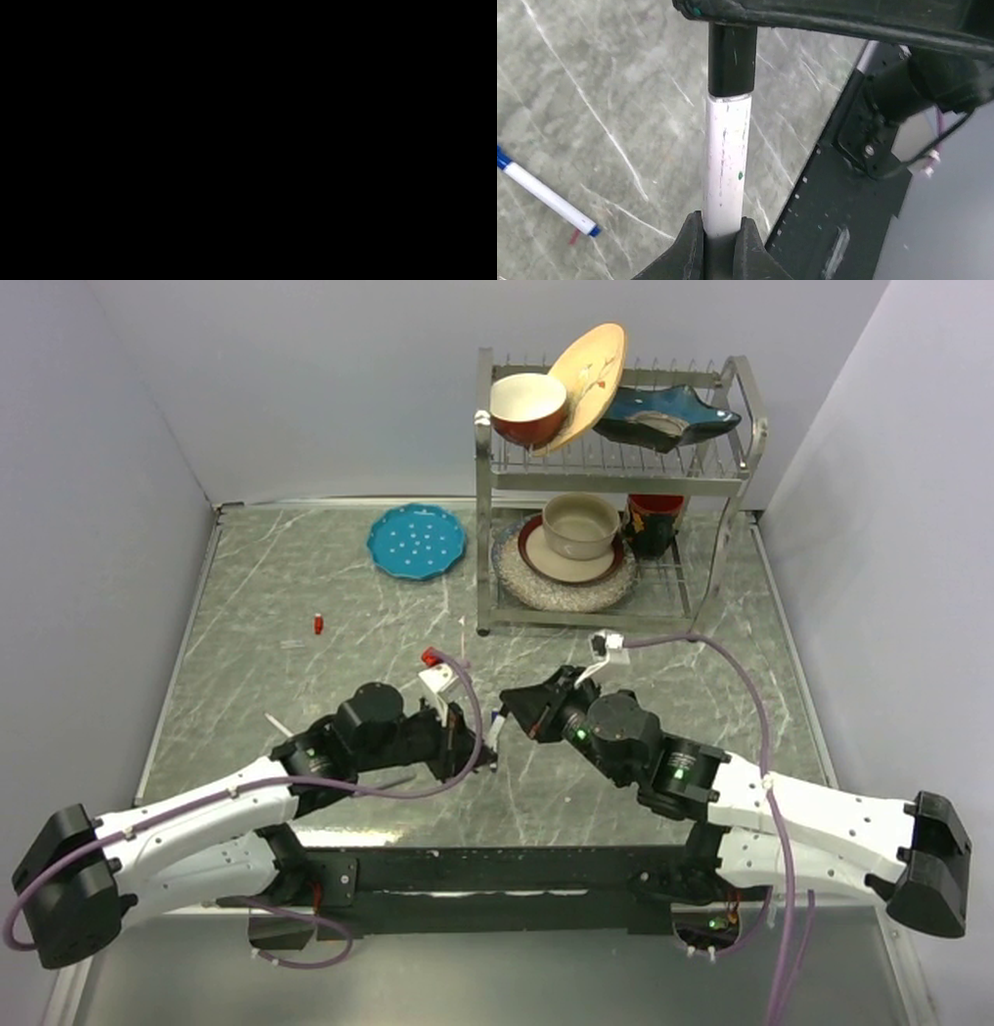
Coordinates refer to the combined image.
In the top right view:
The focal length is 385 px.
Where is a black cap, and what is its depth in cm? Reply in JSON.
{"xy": [732, 59], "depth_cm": 9.4}
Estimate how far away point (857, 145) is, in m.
0.407
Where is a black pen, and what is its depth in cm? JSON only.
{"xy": [726, 158], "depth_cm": 11.4}
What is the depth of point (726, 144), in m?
0.112
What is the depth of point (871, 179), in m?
0.413
